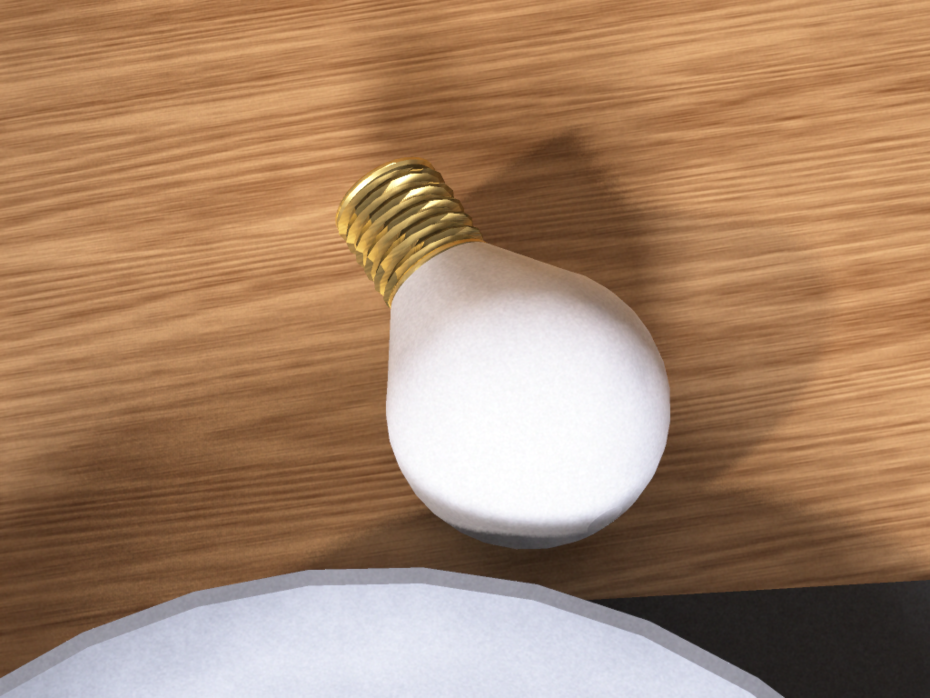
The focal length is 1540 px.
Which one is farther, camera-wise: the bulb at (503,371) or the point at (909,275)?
the point at (909,275)
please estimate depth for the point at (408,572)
I'd estimate 11.0 inches.
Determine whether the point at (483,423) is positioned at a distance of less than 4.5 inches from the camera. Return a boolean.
False
